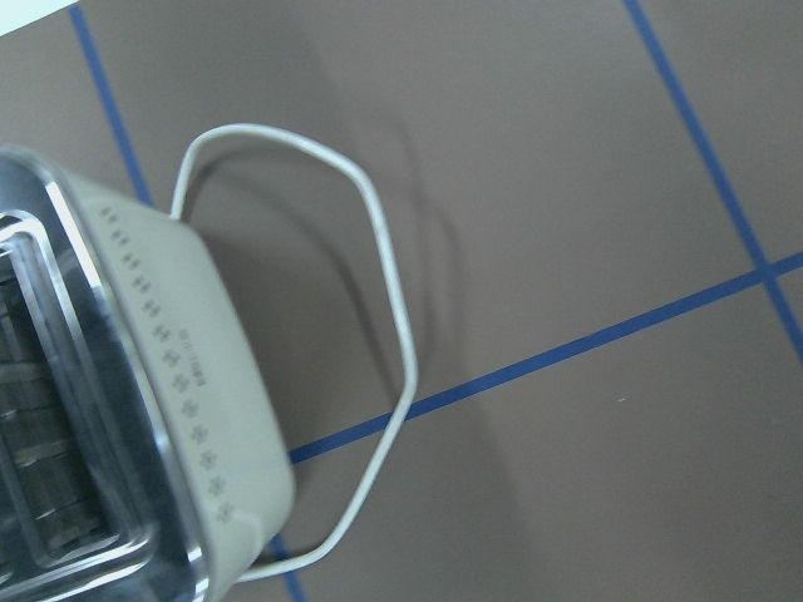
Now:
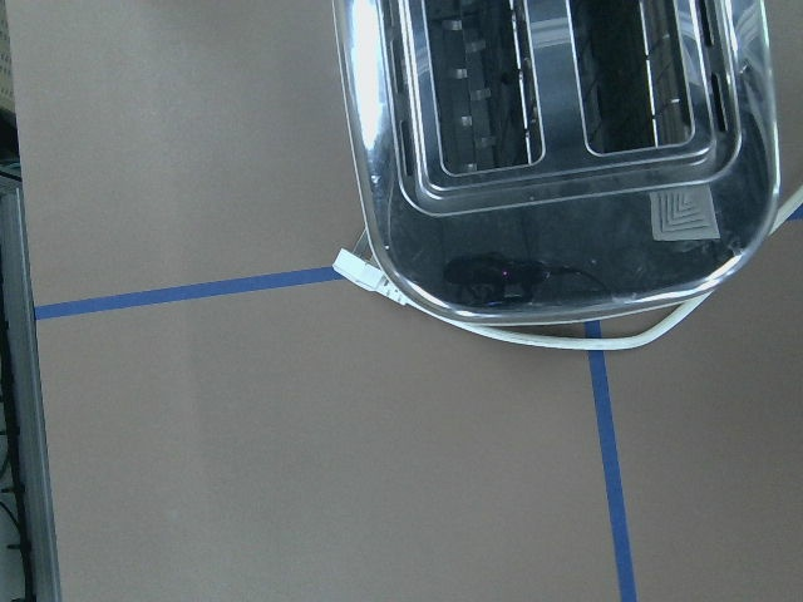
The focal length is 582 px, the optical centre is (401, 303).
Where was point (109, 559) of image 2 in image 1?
out of view
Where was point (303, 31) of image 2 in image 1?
out of view
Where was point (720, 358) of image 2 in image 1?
[382, 556]
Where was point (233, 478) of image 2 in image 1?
out of view
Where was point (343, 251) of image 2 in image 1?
hidden
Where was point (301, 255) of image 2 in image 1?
hidden
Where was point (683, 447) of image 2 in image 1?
out of view
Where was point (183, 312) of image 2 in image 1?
out of view
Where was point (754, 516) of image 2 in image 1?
out of view
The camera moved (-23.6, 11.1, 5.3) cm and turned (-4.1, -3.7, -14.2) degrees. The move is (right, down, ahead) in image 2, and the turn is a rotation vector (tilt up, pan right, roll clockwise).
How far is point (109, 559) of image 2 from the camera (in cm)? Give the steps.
Same point in image 1: out of view, so can't triangulate
Depth: about 43.2 cm
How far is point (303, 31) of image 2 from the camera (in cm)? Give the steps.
Same point in image 1: out of view, so can't triangulate
Depth: about 42.5 cm
